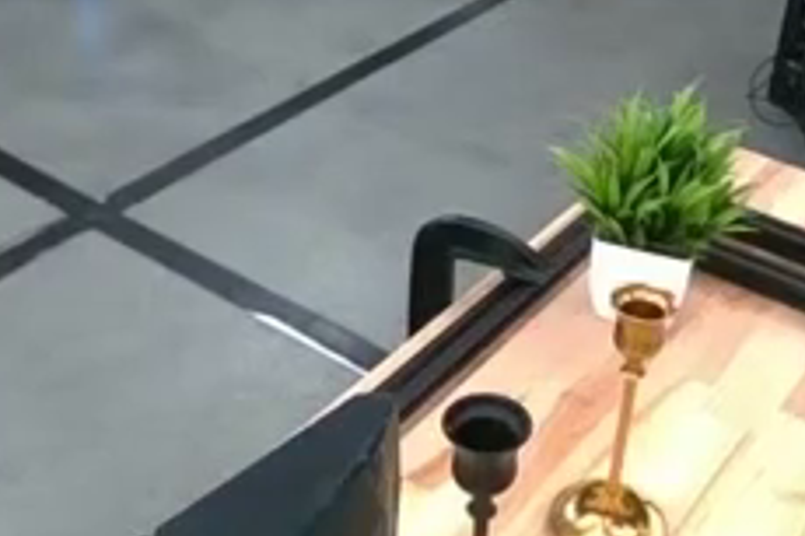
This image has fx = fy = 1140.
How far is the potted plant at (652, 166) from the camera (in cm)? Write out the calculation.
Actual size ≈ 13.9 cm
Edge pixels: (635, 96), (685, 293)
Apparent size = √((685 - 635)² + (293 - 96)²) = 203 px
Distance = focal length · actual size / apparent size = 1140 · 13.9 / 203 = 78.1 cm
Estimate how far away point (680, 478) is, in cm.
70.5
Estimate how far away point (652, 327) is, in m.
0.568
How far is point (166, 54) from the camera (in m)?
3.189
